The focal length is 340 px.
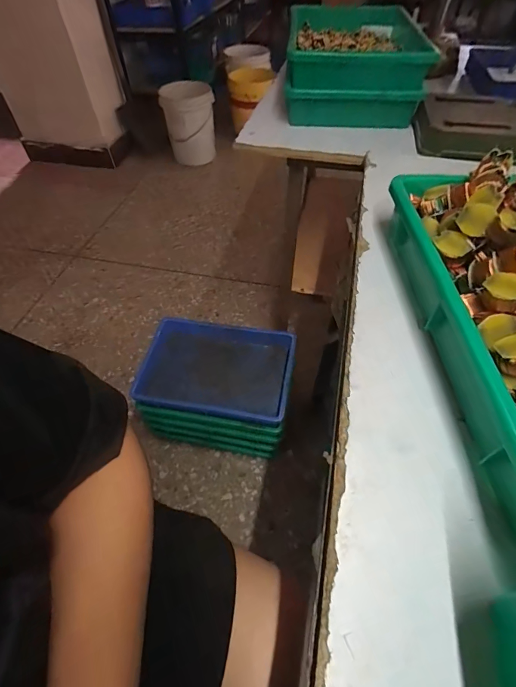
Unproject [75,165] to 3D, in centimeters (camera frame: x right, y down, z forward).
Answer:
(-109.8, -106.7, 204.4)

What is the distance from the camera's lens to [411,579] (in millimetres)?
210

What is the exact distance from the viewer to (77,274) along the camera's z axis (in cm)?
146.1

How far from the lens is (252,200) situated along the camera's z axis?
1.771 m

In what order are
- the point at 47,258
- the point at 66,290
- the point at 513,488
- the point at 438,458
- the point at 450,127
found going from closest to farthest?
1. the point at 513,488
2. the point at 438,458
3. the point at 450,127
4. the point at 66,290
5. the point at 47,258

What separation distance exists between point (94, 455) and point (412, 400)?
9.90 inches

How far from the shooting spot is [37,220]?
1761 millimetres

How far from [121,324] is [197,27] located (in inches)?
73.94

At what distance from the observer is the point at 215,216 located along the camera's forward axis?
1679 millimetres

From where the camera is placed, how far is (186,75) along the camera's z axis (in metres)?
1.986

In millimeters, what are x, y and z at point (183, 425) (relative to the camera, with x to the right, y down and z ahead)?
(-194, 214, 893)

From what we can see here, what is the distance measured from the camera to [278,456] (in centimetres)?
98.7

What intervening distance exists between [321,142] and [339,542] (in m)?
0.687

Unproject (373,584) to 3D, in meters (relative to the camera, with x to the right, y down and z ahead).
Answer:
(0.070, 0.147, 0.209)

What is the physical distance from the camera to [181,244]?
62.69 inches

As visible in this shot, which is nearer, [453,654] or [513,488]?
[453,654]

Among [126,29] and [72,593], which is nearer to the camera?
[72,593]

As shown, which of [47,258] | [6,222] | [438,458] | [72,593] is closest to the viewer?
[72,593]

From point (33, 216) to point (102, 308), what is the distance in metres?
0.903

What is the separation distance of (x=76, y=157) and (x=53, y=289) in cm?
105.8

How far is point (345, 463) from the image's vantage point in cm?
25.3

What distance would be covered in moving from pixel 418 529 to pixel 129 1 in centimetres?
258.5

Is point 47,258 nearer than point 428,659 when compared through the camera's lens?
No
